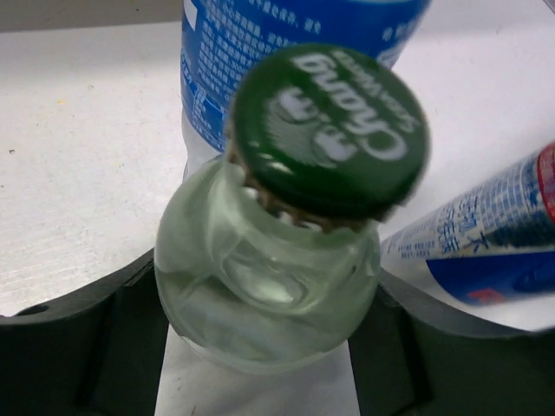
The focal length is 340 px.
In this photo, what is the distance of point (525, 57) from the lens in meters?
0.374

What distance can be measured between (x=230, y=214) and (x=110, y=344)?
45mm

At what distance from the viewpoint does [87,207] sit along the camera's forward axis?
0.195m

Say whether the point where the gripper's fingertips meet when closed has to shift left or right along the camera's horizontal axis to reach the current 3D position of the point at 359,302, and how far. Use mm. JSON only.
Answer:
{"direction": "right", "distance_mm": 29}

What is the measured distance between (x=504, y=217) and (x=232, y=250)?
9.9 cm

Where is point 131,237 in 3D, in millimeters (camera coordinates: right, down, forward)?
(-83, 16, 195)

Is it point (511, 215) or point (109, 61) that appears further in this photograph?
point (109, 61)

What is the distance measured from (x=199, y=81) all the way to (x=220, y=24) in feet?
0.077

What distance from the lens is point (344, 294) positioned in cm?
9.1

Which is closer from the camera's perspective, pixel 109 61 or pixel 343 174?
pixel 343 174

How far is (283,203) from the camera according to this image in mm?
70

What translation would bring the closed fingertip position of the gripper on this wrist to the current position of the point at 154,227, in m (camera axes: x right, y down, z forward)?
(-0.066, -0.007, 0.051)

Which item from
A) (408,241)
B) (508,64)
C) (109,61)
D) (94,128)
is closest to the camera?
(408,241)

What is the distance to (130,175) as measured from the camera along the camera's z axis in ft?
0.686

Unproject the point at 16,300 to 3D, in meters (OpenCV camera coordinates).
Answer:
(-0.131, 0.045, 0.169)

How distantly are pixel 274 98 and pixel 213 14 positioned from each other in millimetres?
28

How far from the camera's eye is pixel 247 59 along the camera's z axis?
0.271 feet

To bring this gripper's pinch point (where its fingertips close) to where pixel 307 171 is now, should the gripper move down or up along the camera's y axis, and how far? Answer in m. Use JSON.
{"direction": "up", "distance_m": 0.025}

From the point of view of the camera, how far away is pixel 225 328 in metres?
0.091

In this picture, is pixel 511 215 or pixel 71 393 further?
pixel 511 215

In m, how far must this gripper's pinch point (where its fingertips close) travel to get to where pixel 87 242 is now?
0.107

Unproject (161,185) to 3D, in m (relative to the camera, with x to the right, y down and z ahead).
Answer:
(-0.071, -0.015, 0.212)

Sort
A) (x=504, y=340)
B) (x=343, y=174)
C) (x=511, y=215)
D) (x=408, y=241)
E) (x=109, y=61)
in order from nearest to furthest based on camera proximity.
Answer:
1. (x=504, y=340)
2. (x=343, y=174)
3. (x=511, y=215)
4. (x=408, y=241)
5. (x=109, y=61)

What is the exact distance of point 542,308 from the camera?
249 millimetres

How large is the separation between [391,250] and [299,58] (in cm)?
14.1

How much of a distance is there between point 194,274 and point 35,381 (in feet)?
0.129

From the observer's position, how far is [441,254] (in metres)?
0.148
